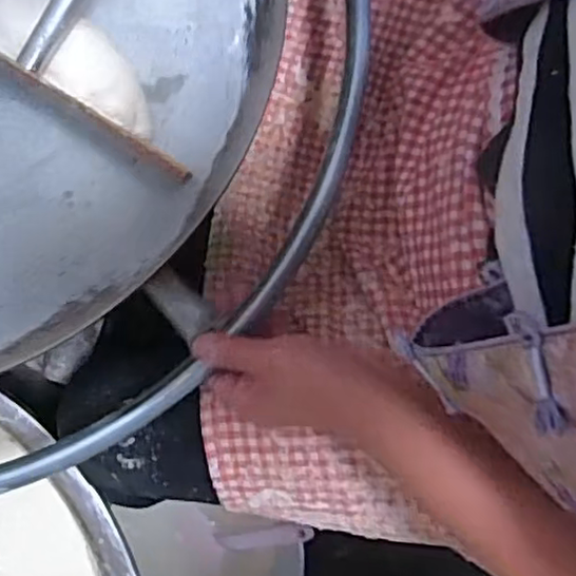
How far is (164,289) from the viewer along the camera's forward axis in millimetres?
445

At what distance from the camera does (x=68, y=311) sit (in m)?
0.390

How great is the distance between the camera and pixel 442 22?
1.701 feet

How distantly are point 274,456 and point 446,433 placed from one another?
13.7 cm

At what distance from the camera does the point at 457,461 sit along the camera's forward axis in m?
0.383

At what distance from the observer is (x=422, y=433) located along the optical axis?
0.388 meters

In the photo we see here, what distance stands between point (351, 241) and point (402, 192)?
7.0cm

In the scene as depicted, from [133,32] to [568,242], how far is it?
0.278 m

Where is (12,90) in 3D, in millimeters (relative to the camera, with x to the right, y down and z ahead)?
(-178, -128, 389)

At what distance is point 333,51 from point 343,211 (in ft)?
0.480

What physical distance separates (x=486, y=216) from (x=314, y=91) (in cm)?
24.8

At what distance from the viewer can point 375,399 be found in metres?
0.395

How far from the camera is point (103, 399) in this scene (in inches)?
19.84

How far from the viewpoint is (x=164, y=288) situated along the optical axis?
1.461 feet

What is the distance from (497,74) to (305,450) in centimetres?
26.7

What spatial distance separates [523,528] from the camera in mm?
371

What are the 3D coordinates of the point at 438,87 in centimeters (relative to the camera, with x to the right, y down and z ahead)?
(10.5, -15.1, 50.6)

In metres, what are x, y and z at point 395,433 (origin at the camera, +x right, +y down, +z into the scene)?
(0.050, 0.071, 0.392)
